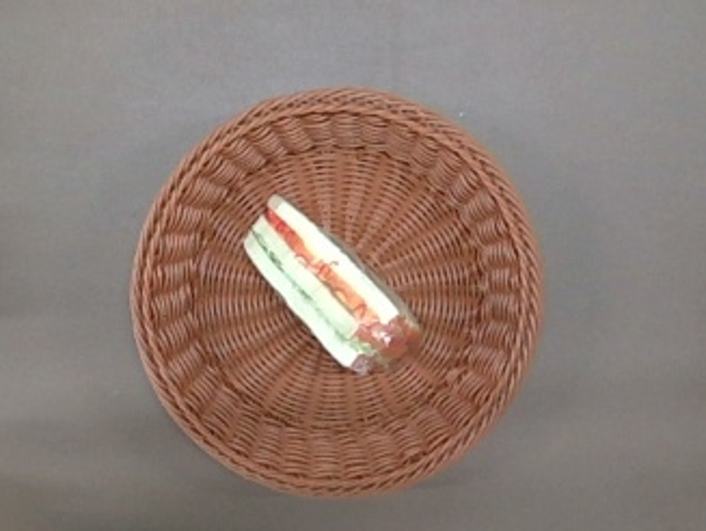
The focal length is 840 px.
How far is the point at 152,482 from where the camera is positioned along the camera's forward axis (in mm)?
629

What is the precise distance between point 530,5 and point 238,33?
0.208 metres

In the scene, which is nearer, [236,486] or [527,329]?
[527,329]

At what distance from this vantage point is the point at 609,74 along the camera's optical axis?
0.621 meters

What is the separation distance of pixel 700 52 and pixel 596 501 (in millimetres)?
343

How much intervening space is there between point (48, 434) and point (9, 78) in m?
0.263

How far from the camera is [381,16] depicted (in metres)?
0.612

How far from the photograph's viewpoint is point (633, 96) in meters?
0.623

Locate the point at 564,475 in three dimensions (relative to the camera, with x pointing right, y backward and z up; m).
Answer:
(0.164, -0.644, -0.164)

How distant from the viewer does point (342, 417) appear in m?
0.615

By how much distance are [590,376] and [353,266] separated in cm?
21.5

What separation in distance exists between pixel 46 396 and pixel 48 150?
18.3 centimetres

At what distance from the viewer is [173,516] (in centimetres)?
63.1

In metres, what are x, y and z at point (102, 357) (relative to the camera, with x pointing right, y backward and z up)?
(-0.188, -0.621, -0.069)

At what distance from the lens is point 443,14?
2.015 feet

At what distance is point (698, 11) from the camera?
620 millimetres

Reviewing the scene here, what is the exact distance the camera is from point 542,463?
643mm

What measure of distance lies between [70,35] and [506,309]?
0.363 m

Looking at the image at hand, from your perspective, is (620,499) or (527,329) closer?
(527,329)

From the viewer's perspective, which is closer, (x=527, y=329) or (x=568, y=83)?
(x=527, y=329)

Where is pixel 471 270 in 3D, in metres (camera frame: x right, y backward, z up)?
(0.085, -0.606, -0.005)
